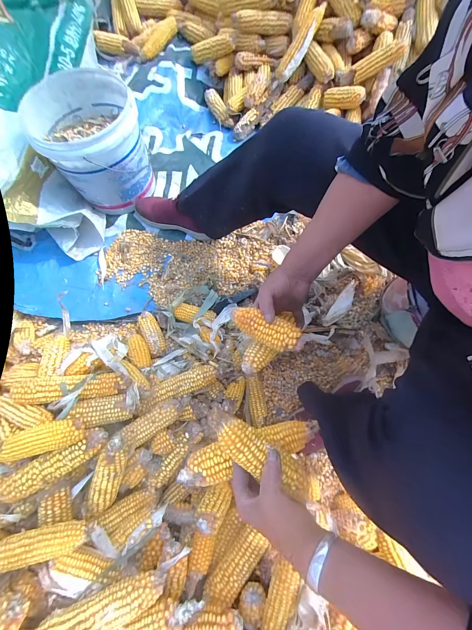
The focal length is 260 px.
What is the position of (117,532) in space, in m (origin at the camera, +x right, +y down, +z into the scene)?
(-0.208, 0.381, 0.453)

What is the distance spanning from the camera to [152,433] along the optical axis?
0.50 metres

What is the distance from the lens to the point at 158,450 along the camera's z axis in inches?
19.61

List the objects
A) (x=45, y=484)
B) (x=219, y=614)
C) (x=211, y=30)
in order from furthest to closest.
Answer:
(x=211, y=30) → (x=45, y=484) → (x=219, y=614)

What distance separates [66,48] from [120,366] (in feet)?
2.89

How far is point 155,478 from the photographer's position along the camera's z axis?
0.51 m

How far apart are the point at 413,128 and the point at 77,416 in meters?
0.62

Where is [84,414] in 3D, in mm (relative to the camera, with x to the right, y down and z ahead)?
(-276, 182, 472)

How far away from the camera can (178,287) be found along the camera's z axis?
73.7 cm

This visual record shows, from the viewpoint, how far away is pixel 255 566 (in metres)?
0.43

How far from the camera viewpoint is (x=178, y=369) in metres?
0.59

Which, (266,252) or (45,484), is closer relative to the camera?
(45,484)

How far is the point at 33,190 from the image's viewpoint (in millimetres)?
655

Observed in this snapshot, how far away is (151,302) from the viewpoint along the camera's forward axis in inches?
29.18

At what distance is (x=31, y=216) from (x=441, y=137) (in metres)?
0.81

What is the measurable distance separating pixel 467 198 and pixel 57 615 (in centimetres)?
69.1

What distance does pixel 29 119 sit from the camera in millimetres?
594

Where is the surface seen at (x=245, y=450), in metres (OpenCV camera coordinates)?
(0.012, 0.172, 0.328)

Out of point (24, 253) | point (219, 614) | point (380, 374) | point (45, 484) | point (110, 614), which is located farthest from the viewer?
point (24, 253)

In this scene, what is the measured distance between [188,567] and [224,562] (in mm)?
61

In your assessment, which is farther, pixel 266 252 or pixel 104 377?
pixel 266 252

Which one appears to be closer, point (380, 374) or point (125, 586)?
point (125, 586)

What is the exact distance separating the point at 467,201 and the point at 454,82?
0.08m
